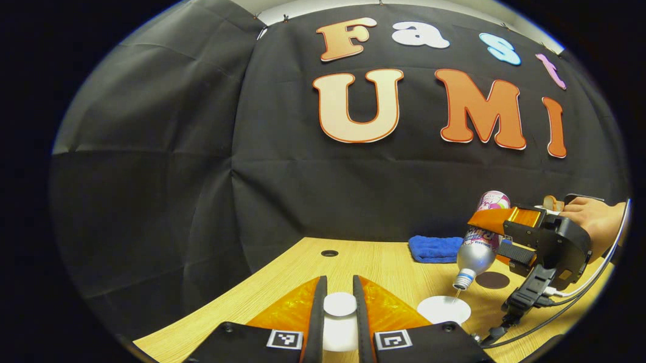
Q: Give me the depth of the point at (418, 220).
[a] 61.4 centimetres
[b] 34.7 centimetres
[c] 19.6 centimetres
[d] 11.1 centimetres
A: a
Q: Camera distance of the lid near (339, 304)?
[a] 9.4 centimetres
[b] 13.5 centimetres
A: a
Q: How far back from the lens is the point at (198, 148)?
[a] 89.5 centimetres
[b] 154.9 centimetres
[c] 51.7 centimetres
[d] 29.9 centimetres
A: c
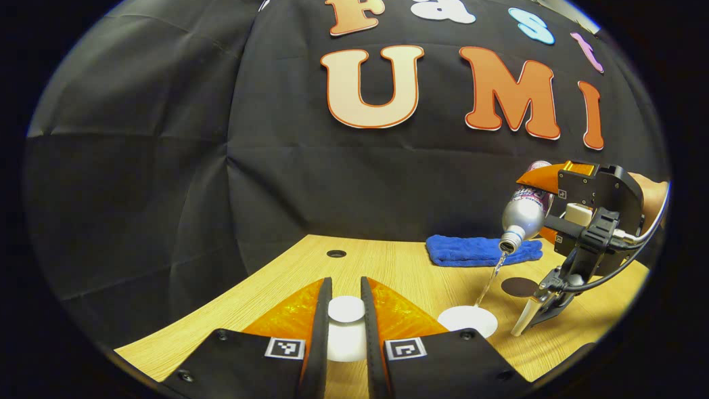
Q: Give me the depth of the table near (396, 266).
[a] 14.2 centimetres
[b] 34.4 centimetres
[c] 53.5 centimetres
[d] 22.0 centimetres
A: c
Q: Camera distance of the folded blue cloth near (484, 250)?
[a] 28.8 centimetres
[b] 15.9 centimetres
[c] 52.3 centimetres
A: c
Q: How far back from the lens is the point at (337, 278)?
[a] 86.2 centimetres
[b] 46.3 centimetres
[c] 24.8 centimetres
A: b
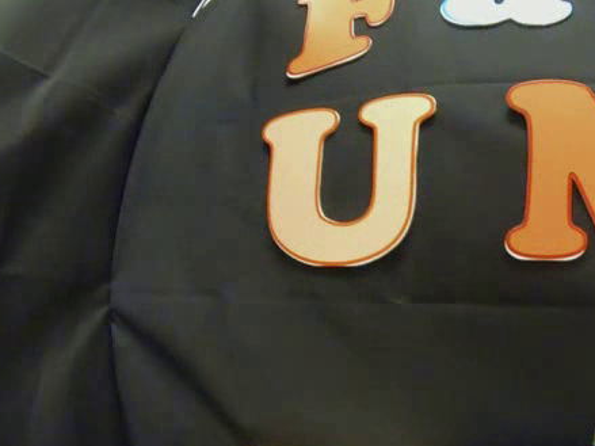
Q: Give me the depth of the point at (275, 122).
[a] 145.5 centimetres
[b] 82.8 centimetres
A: b
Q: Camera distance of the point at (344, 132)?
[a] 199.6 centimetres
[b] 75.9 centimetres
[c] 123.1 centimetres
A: b
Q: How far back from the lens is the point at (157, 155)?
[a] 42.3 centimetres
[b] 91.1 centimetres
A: b
